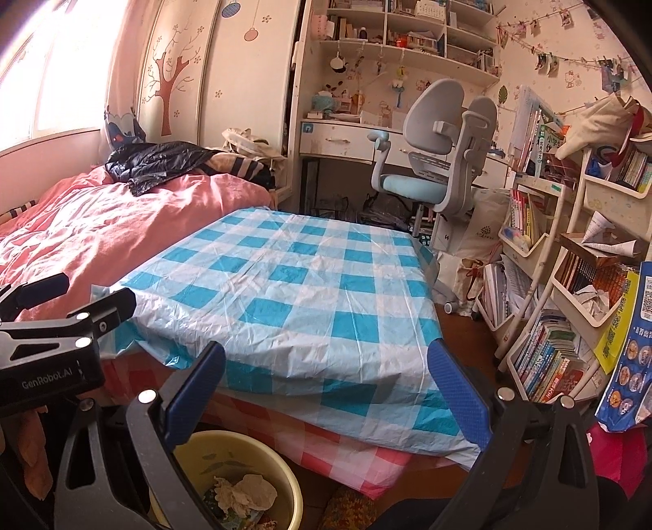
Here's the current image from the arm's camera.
(1) If you stretched a string from the spot at pixel (x=346, y=139) straight to the bin at pixel (x=261, y=453), how long would it be?
A) 53.3 inches
B) 12.1 inches
C) 5.8 inches
D) 25.4 inches
Solution: A
(2) Work out how far the bin at pixel (x=261, y=453) is from the camera's viewpoint.
A) 7.2 inches
B) 11.5 inches
Solution: B
(3) Tell me the distance from the viewpoint to the spot at pixel (x=486, y=365).
A) 131.4 inches
B) 63.6 inches
C) 30.8 inches
D) 271.4 inches
Solution: C
